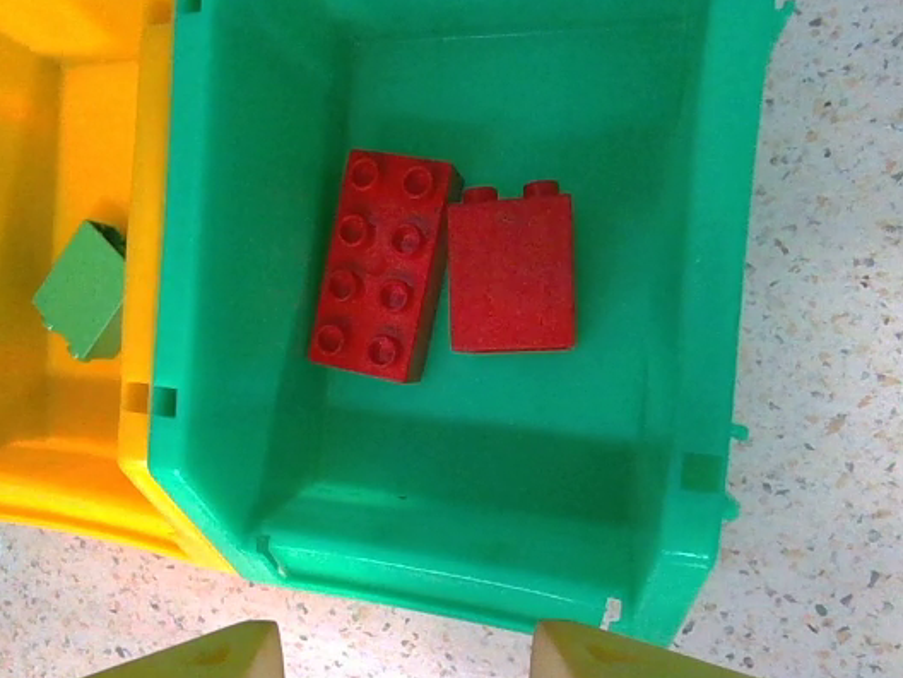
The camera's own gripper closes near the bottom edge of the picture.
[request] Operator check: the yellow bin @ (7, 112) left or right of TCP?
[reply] left
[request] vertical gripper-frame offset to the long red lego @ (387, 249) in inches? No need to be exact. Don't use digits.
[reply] one inch up
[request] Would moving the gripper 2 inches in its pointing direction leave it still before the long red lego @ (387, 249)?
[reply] yes
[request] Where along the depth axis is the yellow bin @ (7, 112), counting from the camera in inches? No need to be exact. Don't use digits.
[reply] nine inches
